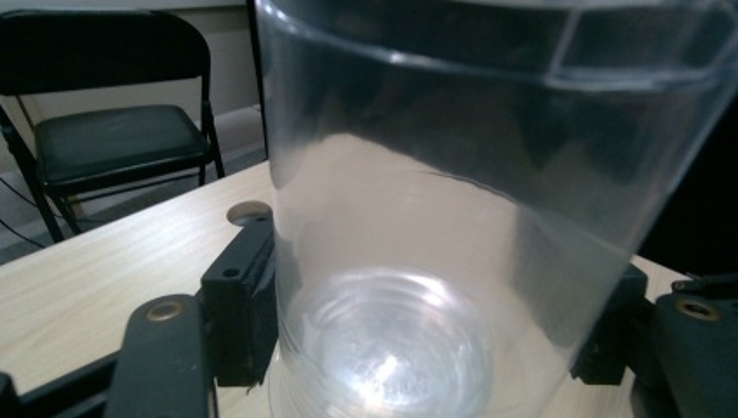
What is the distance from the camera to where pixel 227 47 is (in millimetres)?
1598

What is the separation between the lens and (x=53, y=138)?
101.1 cm

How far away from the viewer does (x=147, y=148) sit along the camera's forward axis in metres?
1.005

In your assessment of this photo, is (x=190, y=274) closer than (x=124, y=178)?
Yes

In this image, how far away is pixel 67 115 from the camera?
3.684ft

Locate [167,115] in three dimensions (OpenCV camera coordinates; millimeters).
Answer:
(-641, -298, 1196)

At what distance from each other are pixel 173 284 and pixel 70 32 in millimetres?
744

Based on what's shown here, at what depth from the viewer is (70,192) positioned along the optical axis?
0.903 meters

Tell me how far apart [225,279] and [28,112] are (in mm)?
1514

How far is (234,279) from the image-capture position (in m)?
0.068

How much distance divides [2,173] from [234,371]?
5.025 feet

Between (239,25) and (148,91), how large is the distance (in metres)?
0.483

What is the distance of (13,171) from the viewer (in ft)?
3.793

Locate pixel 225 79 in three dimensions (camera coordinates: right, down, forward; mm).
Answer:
(-636, -575, 1664)

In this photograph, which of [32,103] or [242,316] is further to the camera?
[32,103]

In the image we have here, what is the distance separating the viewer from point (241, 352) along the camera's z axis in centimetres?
7.1

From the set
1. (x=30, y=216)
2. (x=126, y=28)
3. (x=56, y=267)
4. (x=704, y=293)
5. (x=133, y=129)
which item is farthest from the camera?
(x=30, y=216)
